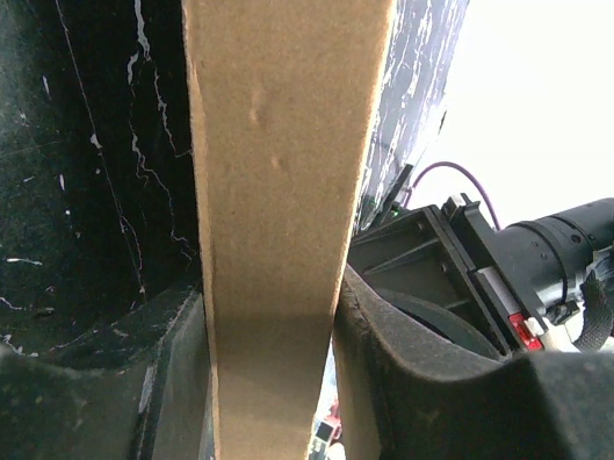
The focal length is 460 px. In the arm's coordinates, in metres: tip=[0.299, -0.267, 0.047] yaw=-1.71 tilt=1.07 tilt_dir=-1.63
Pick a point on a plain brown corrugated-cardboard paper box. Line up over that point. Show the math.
Plain brown corrugated-cardboard paper box: at (289, 11)
Where the gripper would land: (186, 230)
Offset right in the image ≈ -0.016 m, after correcting for the viewing angle (in raw pixels, the point is right of the landing spot)
Offset up in the image ≈ 0.092 m
Image right, in the arm's axes = (cos(yaw), sin(yaw)) = (cos(-1.71), sin(-1.71)) = (-0.139, -0.990)
Image up, in the arm's axes = (-sin(yaw), cos(yaw)) = (0.990, -0.139)
Move = offset right × image right + offset up × image up = -0.016 × (-0.139, -0.990) + 0.092 × (0.990, -0.139) = (0.093, 0.003) m
Target = tip + move = (0.299, -0.267) + (0.093, 0.003) = (0.392, -0.264) m
Length of the move = √(0.093² + 0.003²) = 0.093 m
Lined up before the move (within 0.02 m)? 0.093 ≥ 0.02, so no
